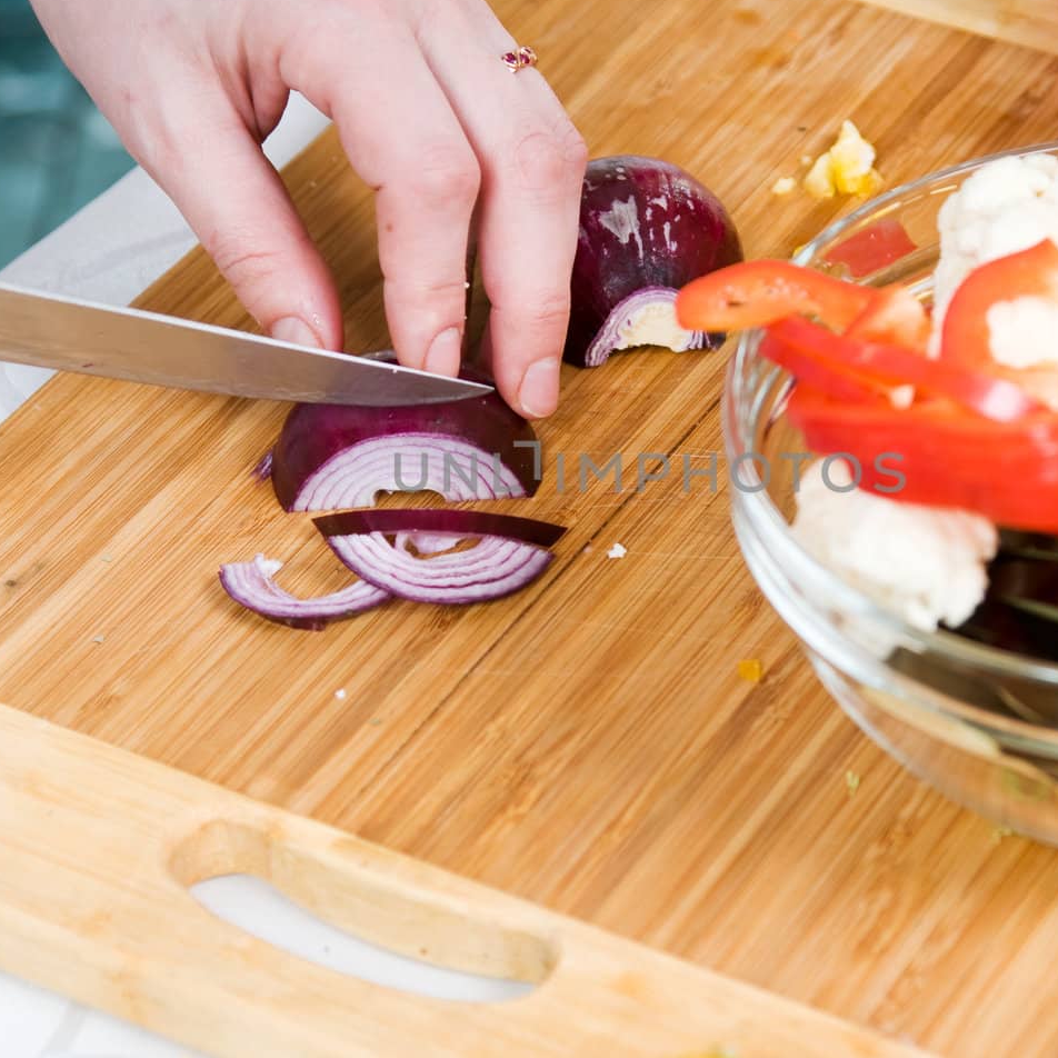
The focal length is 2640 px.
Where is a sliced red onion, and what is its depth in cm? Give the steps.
Location: (401, 453)
Edges: (277, 460), (536, 447)
Size in the image = √((536 - 277)² + (460 - 447)²) = 259 px
True size ≈ 5.6 cm
Distance = focal length · true size / size in the image = 2640 · 5.6 / 259 = 57.1 cm
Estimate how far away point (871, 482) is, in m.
0.46
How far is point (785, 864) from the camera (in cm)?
49.5
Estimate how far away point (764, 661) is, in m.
0.53
